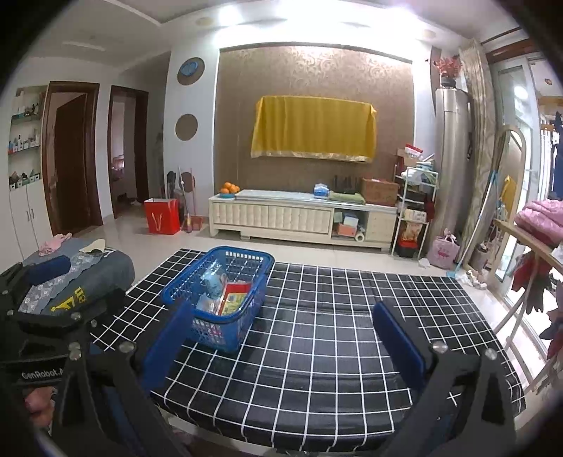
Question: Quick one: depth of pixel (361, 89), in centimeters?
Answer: 171.3 cm

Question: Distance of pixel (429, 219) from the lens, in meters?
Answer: 1.707 m

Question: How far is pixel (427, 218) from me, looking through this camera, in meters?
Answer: 1.711 m

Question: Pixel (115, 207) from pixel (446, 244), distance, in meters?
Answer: 4.339 m

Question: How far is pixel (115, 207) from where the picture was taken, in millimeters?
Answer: 2623 mm

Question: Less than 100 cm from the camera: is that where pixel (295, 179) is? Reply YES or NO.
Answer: NO

